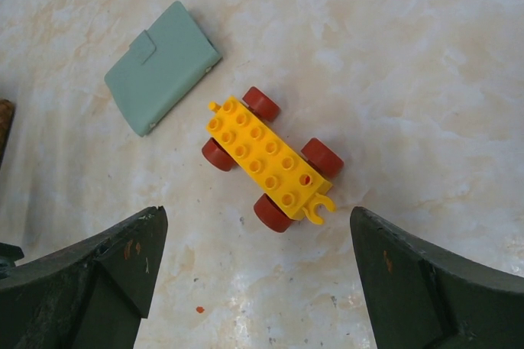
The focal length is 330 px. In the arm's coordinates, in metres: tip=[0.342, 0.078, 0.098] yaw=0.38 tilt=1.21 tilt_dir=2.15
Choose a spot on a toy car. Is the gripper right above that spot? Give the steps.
Toy car: pixel (244, 143)
Spot straight below the gripper: (316, 230)
Offset right in the image ≈ -0.038 m
Offset up in the image ≈ 0.057 m
Image right, in the arm's axes = (cos(yaw), sin(yaw)) = (cos(0.38), sin(0.38)) = (0.929, 0.371)
Image up, in the arm's axes = (-sin(yaw), cos(yaw)) = (-0.371, 0.929)
Move = offset right * image right + offset up * image up = -0.038 * (0.929, 0.371) + 0.057 * (-0.371, 0.929) = (-0.056, 0.039) m
New position = tip + move = (0.342, 0.078) + (-0.056, 0.039) = (0.286, 0.117) m
Distance to move = sqrt((-0.056)^2 + 0.039^2) = 0.068 m
Lined up (within 0.02 m)? 0.068 >= 0.02, so no
